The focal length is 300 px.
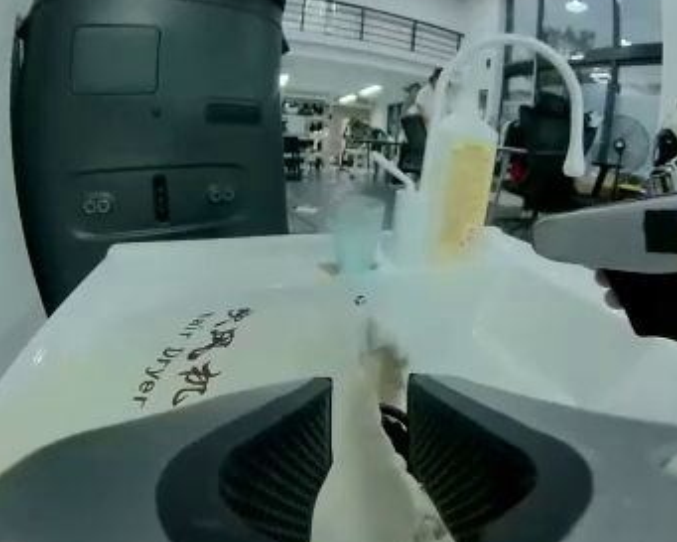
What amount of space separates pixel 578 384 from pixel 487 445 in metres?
0.46

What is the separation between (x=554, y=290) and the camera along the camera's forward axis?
39.2cm

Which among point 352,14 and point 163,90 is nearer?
point 163,90

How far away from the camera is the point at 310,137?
16.685 ft

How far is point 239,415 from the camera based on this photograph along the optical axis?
0.281ft

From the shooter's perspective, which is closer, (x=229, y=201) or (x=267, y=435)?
(x=267, y=435)

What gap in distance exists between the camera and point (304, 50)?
15.026 ft

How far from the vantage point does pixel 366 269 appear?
1.422 feet

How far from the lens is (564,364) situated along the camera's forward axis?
1.263 feet

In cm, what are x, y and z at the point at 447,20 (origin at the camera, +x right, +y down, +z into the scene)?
(215.4, -511.8, 461.5)

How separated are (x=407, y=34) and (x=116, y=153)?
252.66 inches

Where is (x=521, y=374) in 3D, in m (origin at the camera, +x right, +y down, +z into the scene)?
(0.296, 0.181, 0.440)

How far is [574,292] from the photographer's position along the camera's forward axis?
1.204ft

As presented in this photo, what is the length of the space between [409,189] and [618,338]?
36.6 centimetres

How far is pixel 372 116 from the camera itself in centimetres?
529.2

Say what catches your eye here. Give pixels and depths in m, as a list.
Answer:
- dark bin [149,92]: 0.427 m

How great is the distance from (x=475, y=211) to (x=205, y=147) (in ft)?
1.62

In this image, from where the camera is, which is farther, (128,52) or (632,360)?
(128,52)
